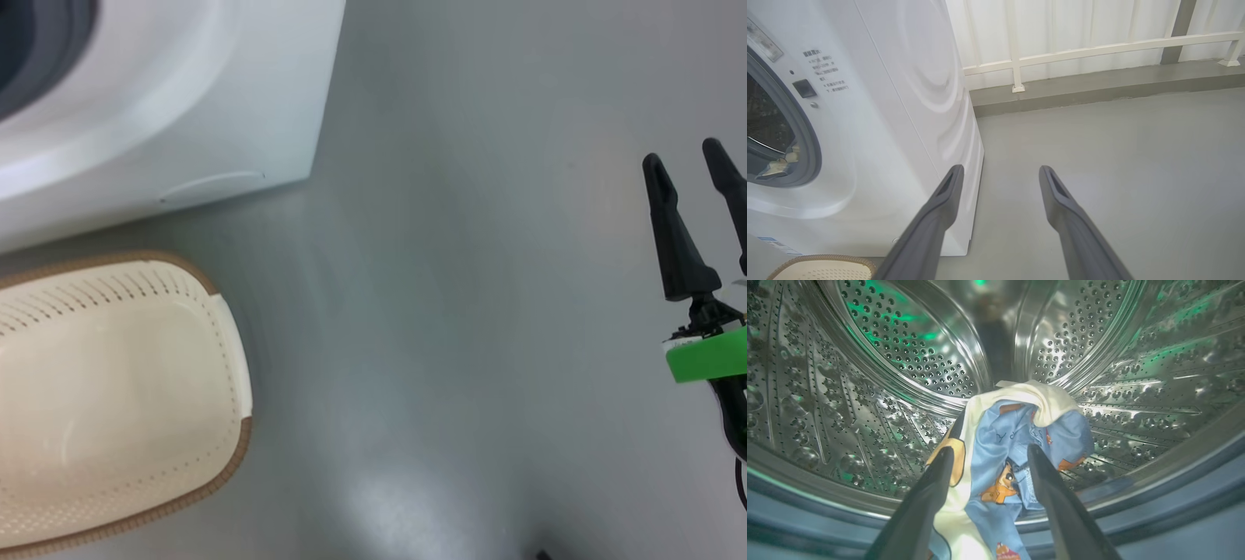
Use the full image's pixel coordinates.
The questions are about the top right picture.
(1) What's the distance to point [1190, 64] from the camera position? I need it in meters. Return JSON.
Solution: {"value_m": 1.036}
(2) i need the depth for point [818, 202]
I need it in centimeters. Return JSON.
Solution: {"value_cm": 38.6}
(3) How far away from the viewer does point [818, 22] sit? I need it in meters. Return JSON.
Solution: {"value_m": 0.174}
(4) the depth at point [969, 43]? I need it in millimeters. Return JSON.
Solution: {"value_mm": 1062}
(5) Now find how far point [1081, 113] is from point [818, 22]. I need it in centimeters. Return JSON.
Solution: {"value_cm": 100.1}
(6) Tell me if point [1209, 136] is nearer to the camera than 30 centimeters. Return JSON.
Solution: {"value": false}
